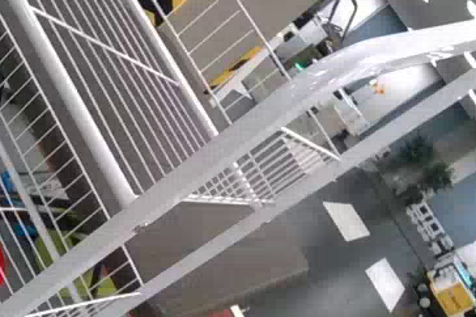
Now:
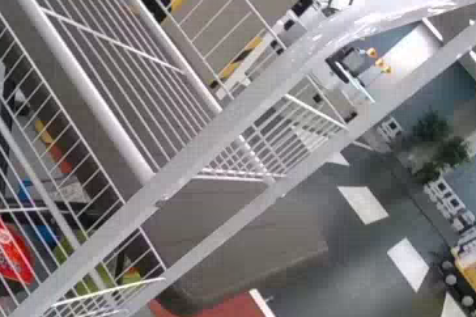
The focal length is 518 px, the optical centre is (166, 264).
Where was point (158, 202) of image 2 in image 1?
[138, 227]
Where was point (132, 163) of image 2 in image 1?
[114, 185]
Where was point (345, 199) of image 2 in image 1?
[329, 215]
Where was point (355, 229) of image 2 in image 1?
[335, 246]
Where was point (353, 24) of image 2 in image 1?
[357, 63]
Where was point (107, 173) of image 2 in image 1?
[91, 180]
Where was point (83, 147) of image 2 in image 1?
[67, 150]
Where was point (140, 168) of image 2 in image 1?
[122, 190]
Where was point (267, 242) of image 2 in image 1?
[248, 260]
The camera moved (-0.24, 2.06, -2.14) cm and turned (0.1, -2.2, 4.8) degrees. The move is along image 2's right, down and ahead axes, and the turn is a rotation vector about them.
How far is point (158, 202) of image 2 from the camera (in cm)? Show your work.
In image 1: (138, 227)
Lens distortion: small
Corrected for the turn = (138, 227) rotated by (-0.1, 2.2, -4.8) degrees = (155, 230)
Parallax in y = 230 - 202 = 28 px
Pixels from centre = 230 - 264 = -34 px
Depth = (focal length * move down - pixels from centre * move ahead) / parallax = (518 * 2.06 - (-34) * (-2.14)) / 28 = (1067.08 - 72.76) / 28 = 994.32 / 28 = 35.5 cm
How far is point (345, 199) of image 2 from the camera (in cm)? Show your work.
In image 1: (329, 215)
Lens distortion: small
Corrected for the turn = (329, 215) rotated by (-0.1, 2.2, -4.8) degrees = (346, 201)
Parallax in y = 201 - 199 = 2 px, too small to triangulate
Depth by eye ≈ 606.2 cm
